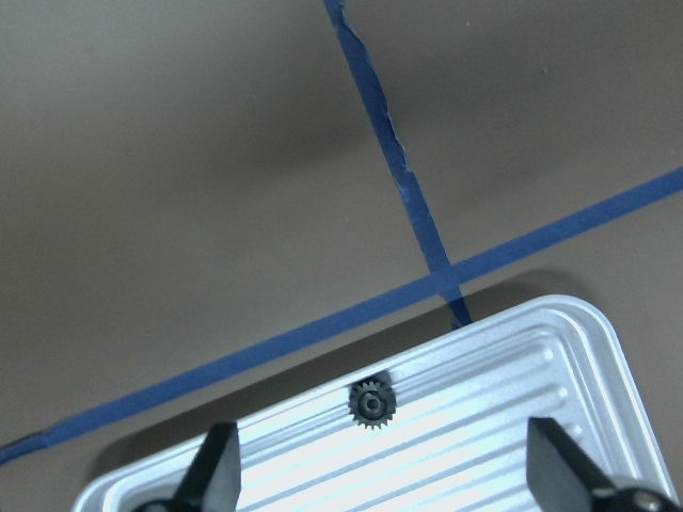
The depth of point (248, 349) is 231 mm.
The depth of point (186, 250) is 228 mm.
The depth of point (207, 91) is 224 mm.
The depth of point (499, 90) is 223 mm.
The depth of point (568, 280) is 228 mm.
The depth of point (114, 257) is 229 mm.
